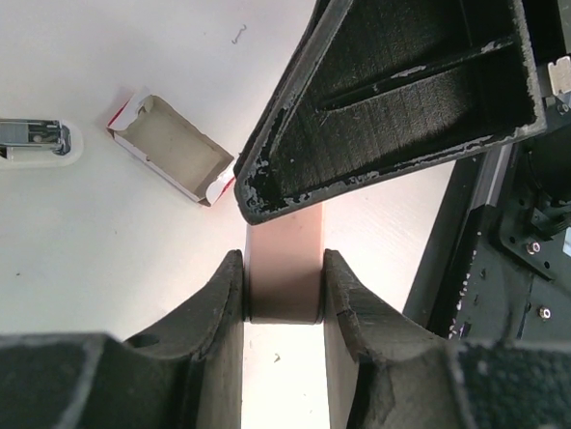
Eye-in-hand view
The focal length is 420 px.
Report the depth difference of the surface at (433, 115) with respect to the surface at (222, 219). -158 mm
